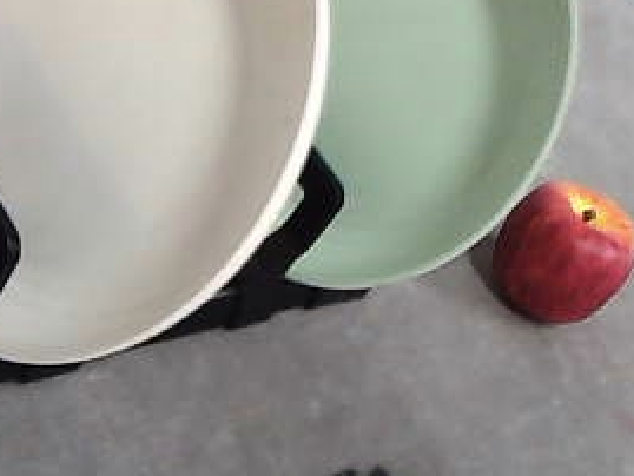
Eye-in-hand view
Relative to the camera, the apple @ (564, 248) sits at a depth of 55.1 centimeters.
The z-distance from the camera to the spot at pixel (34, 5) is 40.9 centimeters.
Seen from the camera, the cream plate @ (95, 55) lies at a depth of 39.5 centimeters.
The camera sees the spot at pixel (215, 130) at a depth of 36.3 centimeters.
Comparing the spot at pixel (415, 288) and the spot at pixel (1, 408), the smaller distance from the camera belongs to the spot at pixel (1, 408).
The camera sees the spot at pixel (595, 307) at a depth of 56.5 centimeters.
